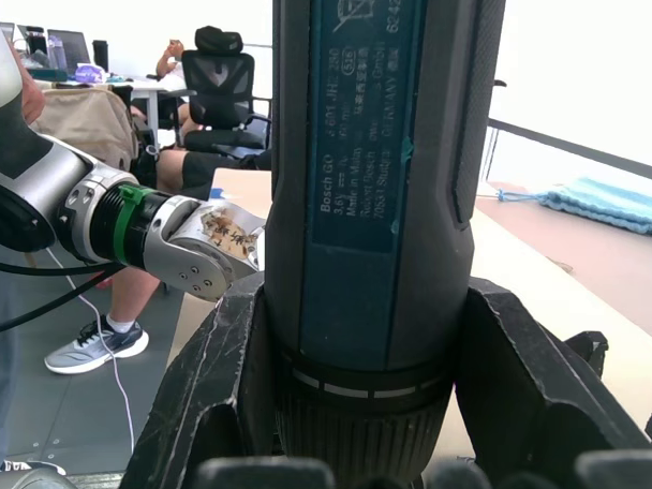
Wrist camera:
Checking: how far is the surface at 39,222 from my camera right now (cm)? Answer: 26.2
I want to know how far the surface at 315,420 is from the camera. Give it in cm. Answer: 7.9
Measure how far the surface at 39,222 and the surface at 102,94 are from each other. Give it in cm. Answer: 103.1
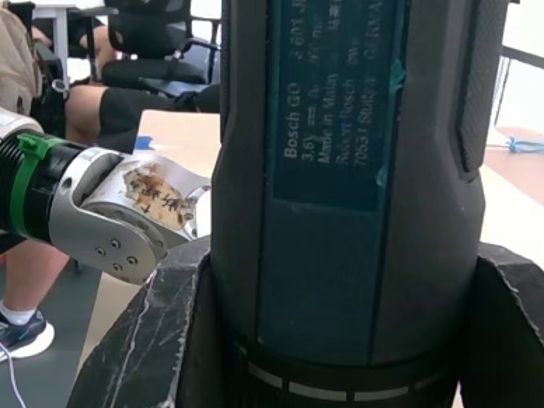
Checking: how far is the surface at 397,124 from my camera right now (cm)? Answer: 6.1
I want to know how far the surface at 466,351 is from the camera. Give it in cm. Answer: 7.9
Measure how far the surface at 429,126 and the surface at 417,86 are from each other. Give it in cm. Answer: 0.5
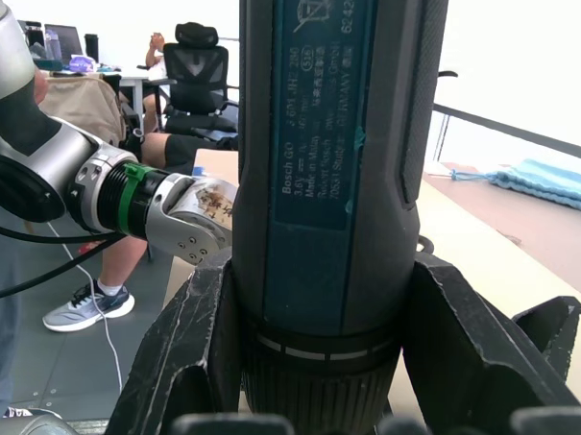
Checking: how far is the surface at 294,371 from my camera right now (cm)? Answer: 7.6
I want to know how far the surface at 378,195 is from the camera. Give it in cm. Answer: 6.3
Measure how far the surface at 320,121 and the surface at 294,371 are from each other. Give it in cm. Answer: 4.9
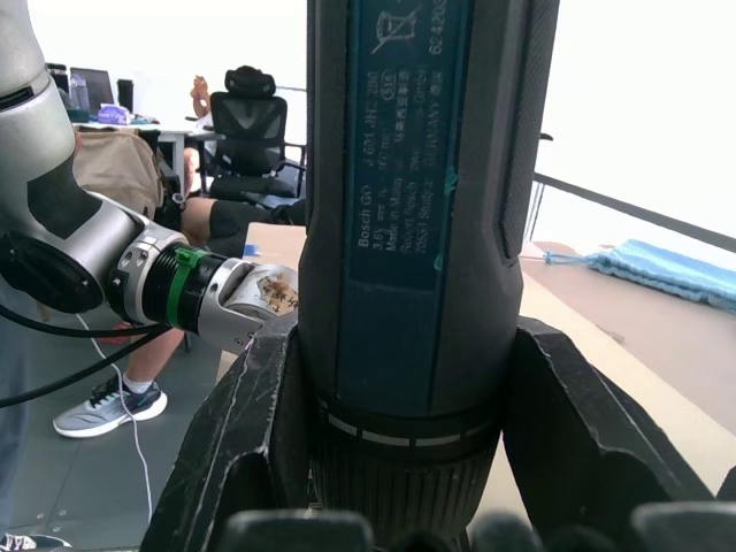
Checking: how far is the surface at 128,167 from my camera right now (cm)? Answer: 112.7
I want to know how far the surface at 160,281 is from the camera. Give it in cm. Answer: 28.5
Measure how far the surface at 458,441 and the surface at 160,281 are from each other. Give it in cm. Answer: 25.9
